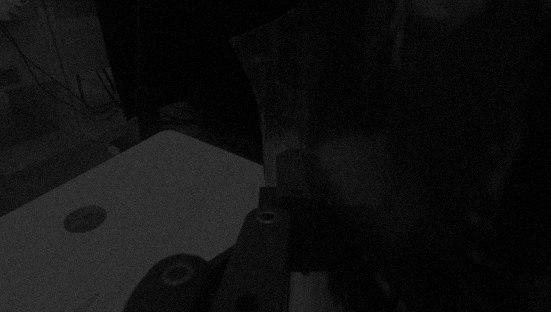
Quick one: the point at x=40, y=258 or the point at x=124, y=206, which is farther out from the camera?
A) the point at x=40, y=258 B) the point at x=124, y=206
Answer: B
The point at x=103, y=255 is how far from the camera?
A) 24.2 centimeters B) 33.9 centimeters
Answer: B
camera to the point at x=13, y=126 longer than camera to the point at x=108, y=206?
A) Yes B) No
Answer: A
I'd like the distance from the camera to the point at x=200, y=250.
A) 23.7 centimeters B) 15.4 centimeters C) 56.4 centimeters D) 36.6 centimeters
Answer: D
